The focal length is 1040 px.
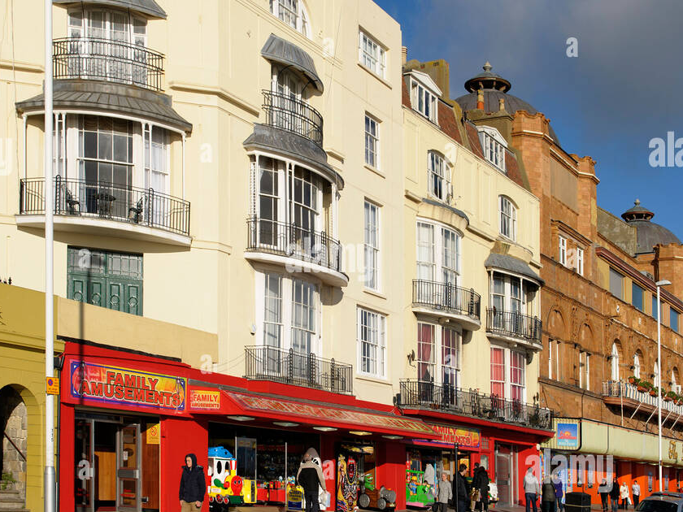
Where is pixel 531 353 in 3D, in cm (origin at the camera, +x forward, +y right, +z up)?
(4637, 844, -436)

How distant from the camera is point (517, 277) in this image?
44589mm

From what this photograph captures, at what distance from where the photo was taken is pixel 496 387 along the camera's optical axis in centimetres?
4361

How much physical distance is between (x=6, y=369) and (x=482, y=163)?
26286 mm

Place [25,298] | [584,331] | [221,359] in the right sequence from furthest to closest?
[584,331] → [221,359] → [25,298]

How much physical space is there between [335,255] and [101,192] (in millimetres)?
8586

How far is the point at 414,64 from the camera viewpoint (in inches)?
1842

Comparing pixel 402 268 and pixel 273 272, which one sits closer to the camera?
pixel 273 272

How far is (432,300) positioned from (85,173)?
52.4 ft

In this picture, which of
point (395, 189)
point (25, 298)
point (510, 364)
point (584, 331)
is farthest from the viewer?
point (584, 331)

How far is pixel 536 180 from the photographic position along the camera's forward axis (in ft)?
162

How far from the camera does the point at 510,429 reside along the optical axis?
4355 cm

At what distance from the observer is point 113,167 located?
86.7 ft

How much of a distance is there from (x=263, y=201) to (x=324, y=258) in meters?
2.96

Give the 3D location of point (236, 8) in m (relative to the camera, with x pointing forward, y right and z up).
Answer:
(29.34, -2.93, 6.89)

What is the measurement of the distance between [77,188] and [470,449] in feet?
69.1

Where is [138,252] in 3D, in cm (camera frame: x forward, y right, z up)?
(2720, -529, 9)

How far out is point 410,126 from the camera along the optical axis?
39068mm

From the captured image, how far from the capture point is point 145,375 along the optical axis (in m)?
24.8

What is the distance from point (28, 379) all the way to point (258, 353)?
738 cm

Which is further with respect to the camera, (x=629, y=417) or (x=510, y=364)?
(x=629, y=417)

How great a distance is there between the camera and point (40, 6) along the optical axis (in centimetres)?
2662

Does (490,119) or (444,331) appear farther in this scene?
(490,119)
